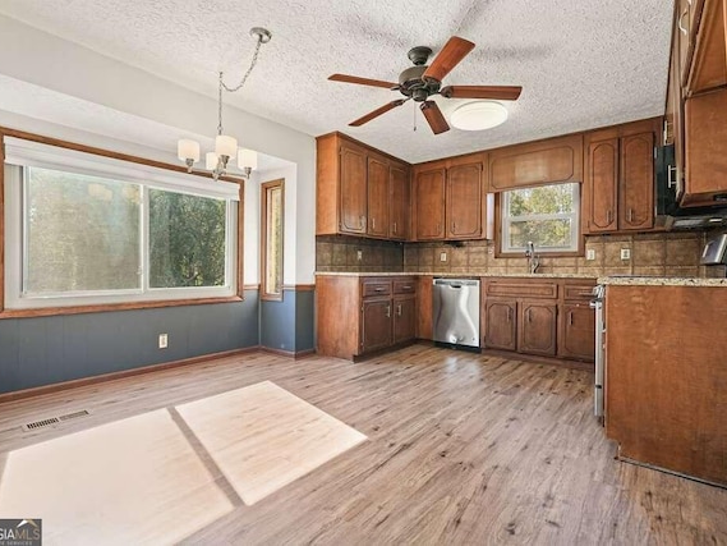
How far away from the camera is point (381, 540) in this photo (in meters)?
1.32

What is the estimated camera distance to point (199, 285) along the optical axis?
3.97 metres

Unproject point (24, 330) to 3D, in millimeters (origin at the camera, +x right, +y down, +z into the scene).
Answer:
(-2487, 424, 2786)

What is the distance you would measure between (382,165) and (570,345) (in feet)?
9.65

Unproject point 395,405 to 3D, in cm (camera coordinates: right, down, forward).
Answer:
(23, 93, 261)

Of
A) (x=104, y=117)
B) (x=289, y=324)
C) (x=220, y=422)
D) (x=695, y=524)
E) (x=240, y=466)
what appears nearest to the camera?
(x=695, y=524)

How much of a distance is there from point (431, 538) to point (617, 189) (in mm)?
3805

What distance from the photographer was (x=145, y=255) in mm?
3530

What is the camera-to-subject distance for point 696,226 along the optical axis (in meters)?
3.28

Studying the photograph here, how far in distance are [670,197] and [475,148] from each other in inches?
100

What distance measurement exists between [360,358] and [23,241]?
298cm

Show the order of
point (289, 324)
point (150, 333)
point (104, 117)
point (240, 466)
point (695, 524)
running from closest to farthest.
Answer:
1. point (695, 524)
2. point (240, 466)
3. point (104, 117)
4. point (150, 333)
5. point (289, 324)

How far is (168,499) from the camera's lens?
155cm

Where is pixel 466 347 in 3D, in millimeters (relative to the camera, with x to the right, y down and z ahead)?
(1215, 870, 4356)

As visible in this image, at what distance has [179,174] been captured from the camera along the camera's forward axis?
371 cm

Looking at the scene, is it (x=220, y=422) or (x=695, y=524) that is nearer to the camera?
(x=695, y=524)

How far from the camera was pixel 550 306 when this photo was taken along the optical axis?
380 centimetres

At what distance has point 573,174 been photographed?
13.1ft

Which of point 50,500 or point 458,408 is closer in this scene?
point 50,500

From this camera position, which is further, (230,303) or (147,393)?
(230,303)

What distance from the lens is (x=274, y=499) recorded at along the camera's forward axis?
1554mm

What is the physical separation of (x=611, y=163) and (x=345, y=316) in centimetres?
315

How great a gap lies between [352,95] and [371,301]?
201 centimetres
